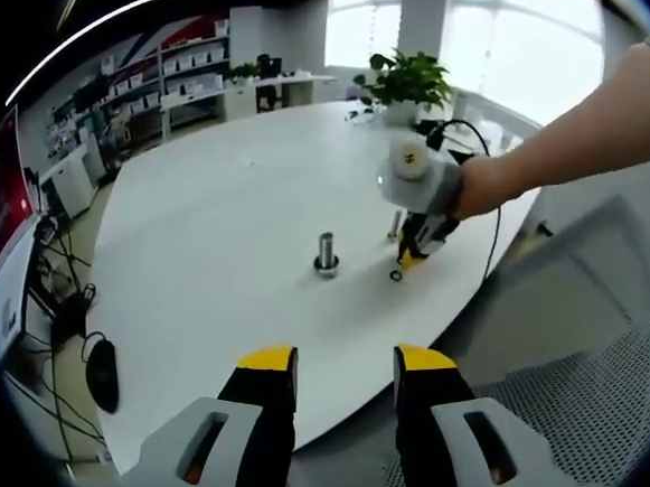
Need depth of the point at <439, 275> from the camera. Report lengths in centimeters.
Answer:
33.5 centimeters.
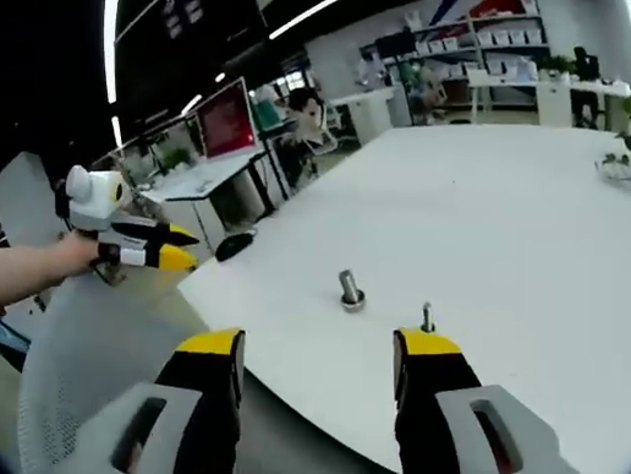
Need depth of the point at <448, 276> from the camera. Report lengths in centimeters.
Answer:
36.2 centimeters.
